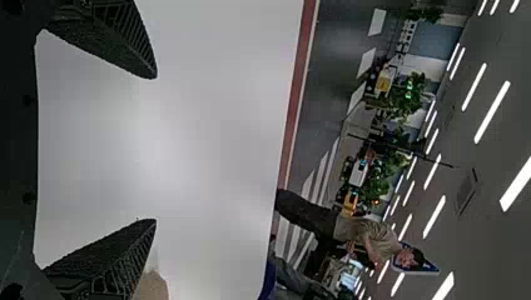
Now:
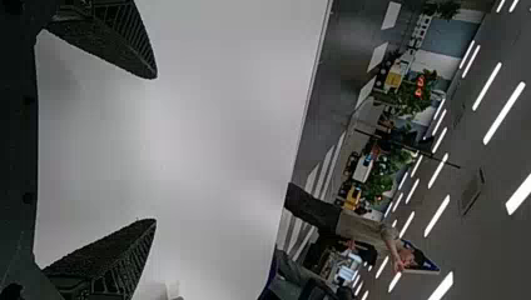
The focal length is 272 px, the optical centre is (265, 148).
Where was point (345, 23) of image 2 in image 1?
[331, 30]
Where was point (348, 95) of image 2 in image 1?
[340, 101]
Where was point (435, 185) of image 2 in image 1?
[430, 186]
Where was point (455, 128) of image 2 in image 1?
[446, 129]
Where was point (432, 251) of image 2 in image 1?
[432, 253]
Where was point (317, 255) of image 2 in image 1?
[318, 263]
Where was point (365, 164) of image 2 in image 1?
[360, 168]
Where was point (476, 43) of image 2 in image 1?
[461, 45]
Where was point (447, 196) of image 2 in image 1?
[443, 197]
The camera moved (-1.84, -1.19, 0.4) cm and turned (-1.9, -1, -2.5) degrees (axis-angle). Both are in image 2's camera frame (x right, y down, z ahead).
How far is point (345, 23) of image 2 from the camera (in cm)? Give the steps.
In image 1: (331, 30)
Lens distortion: small
Corrected for the turn = (331, 30) rotated by (1.9, 1, 2.5) degrees = (342, 22)
Shift in x = 342 - 345 = -3 px, too small to triangulate
Estimated depth ~ 350.3 cm
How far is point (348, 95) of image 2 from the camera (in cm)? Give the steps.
In image 1: (340, 101)
Lens distortion: small
Corrected for the turn = (340, 101) rotated by (1.9, 1, 2.5) degrees = (348, 95)
Shift in x = 348 - 348 = 0 px, too small to triangulate
Estimated depth ~ 519.1 cm
